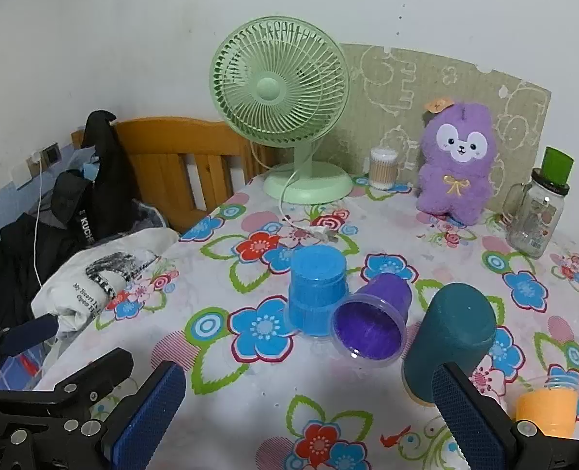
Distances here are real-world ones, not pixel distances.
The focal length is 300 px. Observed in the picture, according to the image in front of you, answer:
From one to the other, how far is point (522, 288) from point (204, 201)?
0.809m

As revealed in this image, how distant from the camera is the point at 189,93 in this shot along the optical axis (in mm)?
698

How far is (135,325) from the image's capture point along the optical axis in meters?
0.322

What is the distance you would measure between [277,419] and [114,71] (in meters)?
1.065

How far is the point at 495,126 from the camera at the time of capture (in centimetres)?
43.8

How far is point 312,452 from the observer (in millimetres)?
198

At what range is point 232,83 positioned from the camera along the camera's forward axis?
41.8 cm

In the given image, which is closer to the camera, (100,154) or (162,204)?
(100,154)

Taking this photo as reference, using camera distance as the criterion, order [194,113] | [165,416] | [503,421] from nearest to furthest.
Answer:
[503,421] → [165,416] → [194,113]

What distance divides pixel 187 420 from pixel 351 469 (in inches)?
6.08

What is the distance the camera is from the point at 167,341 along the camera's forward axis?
0.993 feet

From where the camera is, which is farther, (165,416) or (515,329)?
(515,329)

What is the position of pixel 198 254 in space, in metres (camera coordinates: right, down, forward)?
(-0.136, 0.026, 0.432)

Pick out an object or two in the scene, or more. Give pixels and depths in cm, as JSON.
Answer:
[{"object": "blue cup", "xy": [314, 286], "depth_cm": 26.2}, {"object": "desk", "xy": [358, 431], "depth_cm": 21.0}]

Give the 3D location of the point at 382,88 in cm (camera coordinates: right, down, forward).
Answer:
(17.4, -29.2, 51.4)

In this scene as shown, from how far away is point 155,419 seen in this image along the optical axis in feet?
0.247

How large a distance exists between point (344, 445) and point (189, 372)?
16.9cm

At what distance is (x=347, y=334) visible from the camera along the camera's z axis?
28.5 cm
